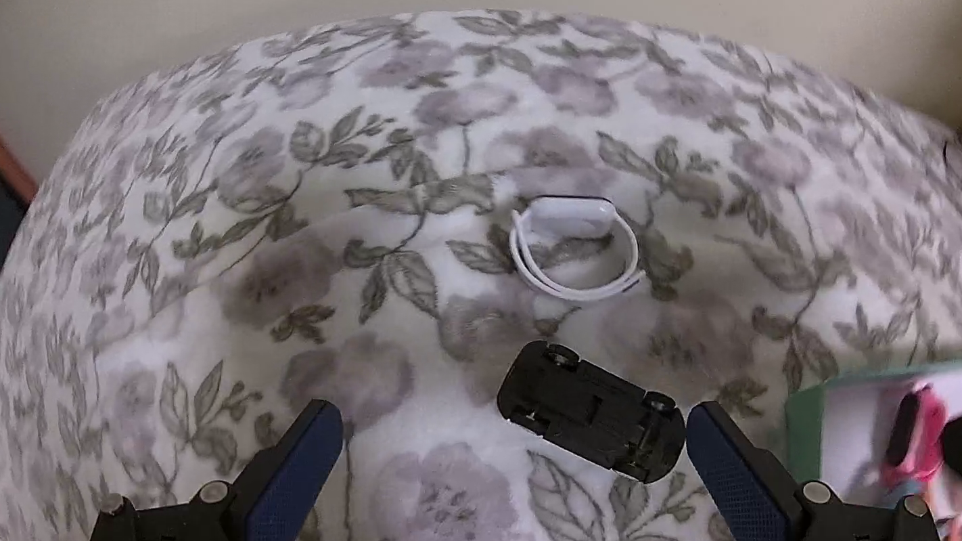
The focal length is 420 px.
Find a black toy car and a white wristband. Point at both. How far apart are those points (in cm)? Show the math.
Black toy car: pixel (591, 419), depth ~ 14.8 cm
White wristband: pixel (574, 248), depth ~ 20.4 cm
Difference in the image plane ~ 6.8 cm
Depth difference = 20.4 - 14.8 = 5.6 cm
Total distance = sqrt(difference in the image plane**2 + depth difference**2) = sqrt(6.8**2 + 5.6**2) = 8.8 cm
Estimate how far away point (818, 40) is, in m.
0.280
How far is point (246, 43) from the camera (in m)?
0.336
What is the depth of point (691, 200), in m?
0.213
